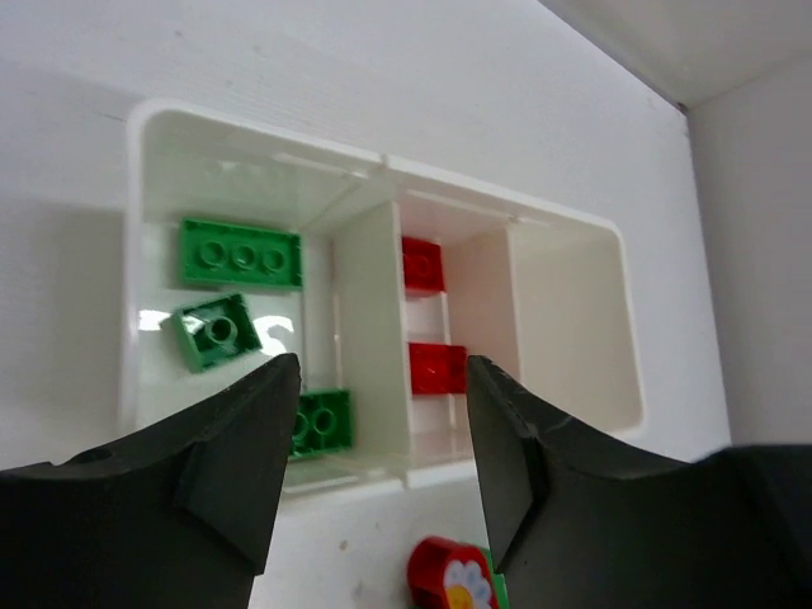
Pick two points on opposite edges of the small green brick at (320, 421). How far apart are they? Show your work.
Physical span ≈ 3.2 cm
Edge pixels: (320, 391), (320, 454)
Span in the image = 454 - 391 = 63 px
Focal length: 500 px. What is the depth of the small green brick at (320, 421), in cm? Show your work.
Distance = focal length * physical span / span in the image = 500 * 3.2 / 63 = 25.4 cm
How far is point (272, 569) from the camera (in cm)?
25.0
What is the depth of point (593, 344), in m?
0.344
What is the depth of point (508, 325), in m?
0.298
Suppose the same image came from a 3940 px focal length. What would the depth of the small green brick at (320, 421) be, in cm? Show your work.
Distance = focal length * physical span / span in the image = 3940 * 3.2 / 63 = 200.1 cm
